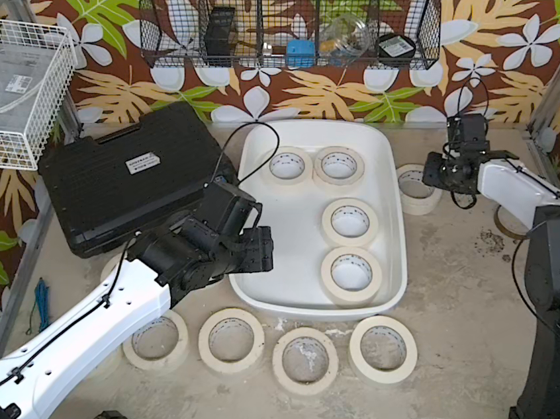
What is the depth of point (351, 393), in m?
0.831
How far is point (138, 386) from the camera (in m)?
0.837
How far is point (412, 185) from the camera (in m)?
1.115
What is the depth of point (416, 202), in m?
1.049
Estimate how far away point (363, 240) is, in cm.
99.3
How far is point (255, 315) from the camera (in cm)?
89.3
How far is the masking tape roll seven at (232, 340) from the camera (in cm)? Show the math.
True size ≈ 11.2 cm
Opposite edges: (204, 354), (260, 326)
Size in the image = √((260 − 204)² + (354 − 326)²) = 63 px
Focal length ≈ 490 px
Distance from the camera = focal length × true size ÷ size in the image = 490 × 11.2 ÷ 63 = 87.1 cm
